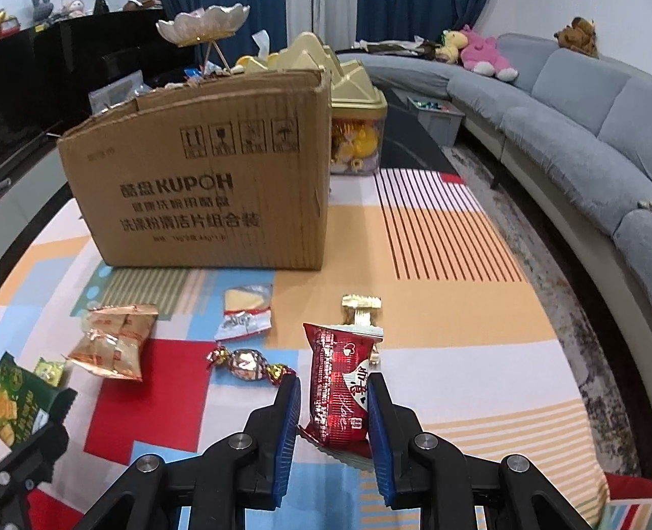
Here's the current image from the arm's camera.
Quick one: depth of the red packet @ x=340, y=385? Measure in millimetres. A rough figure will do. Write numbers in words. one hundred two millimetres
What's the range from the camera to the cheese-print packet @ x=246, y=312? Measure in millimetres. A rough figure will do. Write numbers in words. two hundred twenty-five millimetres
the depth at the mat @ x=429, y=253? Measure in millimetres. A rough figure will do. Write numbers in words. two hundred ninety millimetres
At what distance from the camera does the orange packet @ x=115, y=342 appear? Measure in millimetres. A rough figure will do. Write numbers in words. one hundred seventy-seven millimetres
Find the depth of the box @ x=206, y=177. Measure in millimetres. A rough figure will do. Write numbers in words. two hundred eight millimetres
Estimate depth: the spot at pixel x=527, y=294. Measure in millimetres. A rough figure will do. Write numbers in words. two hundred fifty-two millimetres
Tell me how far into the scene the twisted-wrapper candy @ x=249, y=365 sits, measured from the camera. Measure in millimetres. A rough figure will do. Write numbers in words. one hundred eighty-five millimetres
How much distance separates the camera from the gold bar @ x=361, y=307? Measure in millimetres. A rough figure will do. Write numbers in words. two hundred twenty-seven millimetres
